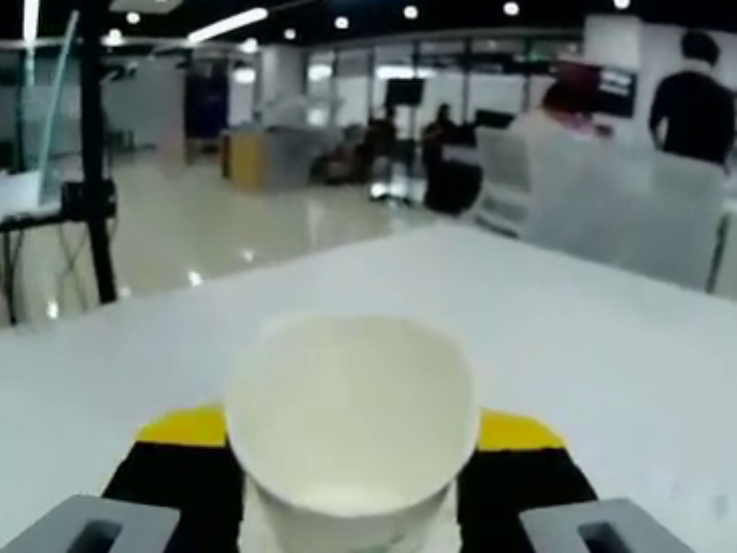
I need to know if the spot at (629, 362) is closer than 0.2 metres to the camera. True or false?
false

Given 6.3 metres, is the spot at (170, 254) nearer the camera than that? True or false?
true

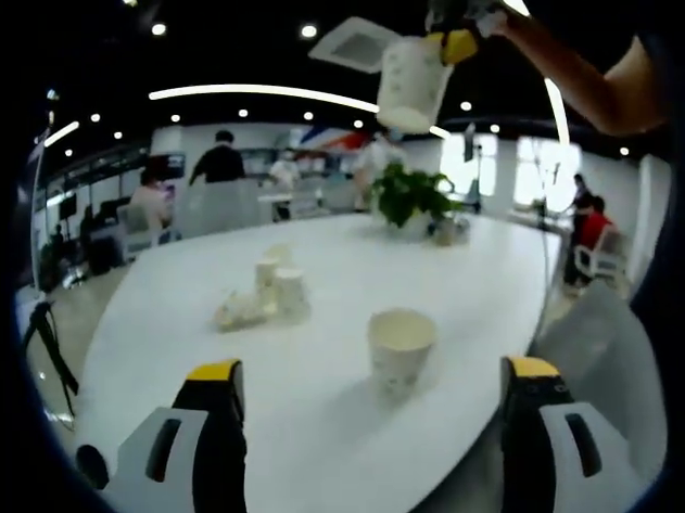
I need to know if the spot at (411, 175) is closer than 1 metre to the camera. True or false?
true

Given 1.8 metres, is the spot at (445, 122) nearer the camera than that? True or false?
false

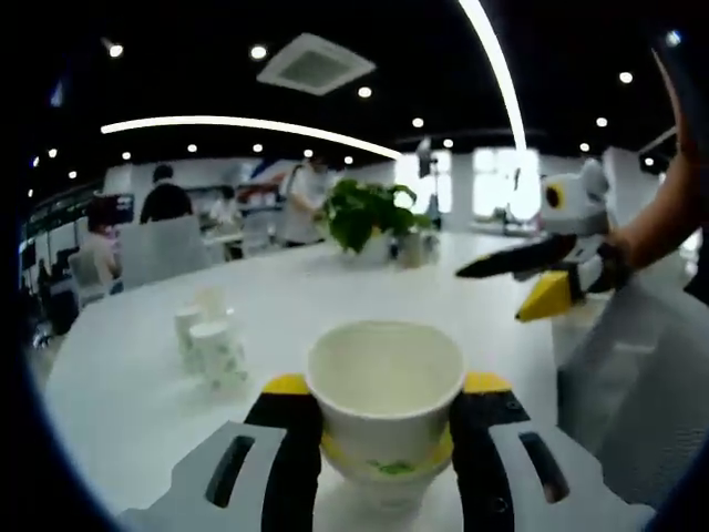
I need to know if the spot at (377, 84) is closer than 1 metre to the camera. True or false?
false

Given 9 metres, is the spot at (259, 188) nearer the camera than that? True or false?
true

